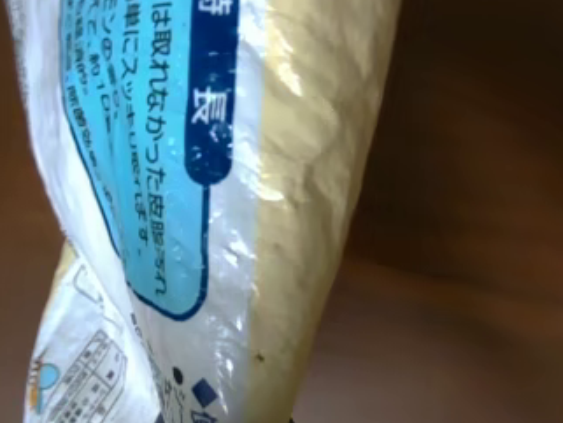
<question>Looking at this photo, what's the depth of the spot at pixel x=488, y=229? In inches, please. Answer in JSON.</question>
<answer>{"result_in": 11.8}</answer>
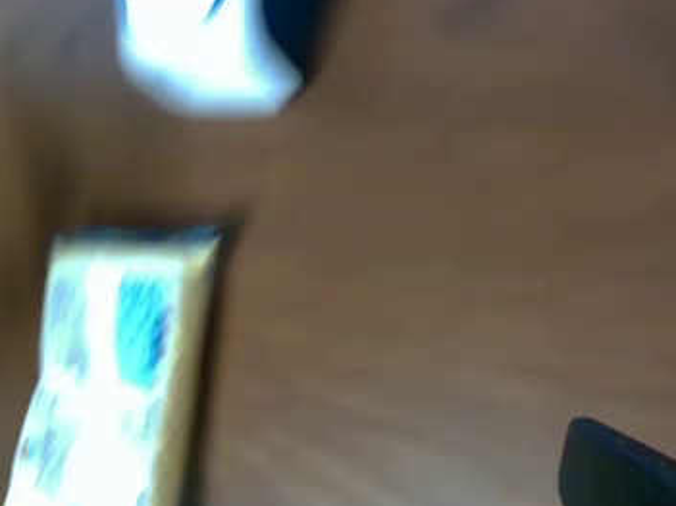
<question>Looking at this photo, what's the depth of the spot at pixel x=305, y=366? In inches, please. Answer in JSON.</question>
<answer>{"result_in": 12.2}</answer>
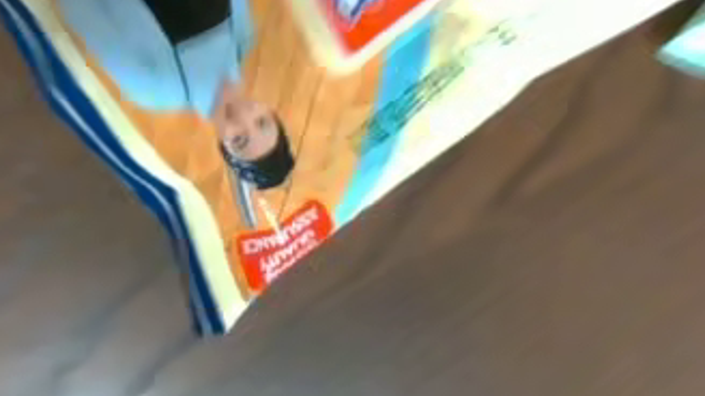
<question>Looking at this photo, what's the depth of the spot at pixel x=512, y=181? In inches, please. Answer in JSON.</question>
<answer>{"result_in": 9.3}</answer>
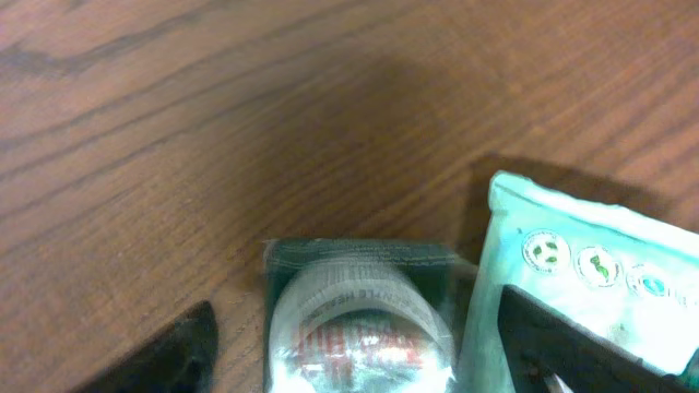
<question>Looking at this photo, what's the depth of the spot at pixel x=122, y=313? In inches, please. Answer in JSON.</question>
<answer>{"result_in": 5.9}</answer>
